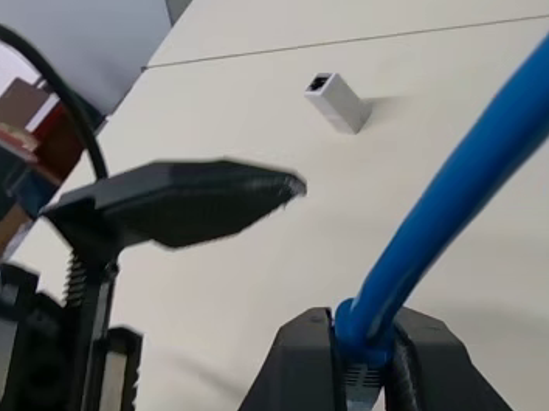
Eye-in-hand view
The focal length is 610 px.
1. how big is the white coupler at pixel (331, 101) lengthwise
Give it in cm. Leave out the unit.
3.9
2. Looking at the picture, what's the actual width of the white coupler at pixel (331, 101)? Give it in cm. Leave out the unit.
2.2
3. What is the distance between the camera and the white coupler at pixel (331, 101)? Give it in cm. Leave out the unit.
33.1
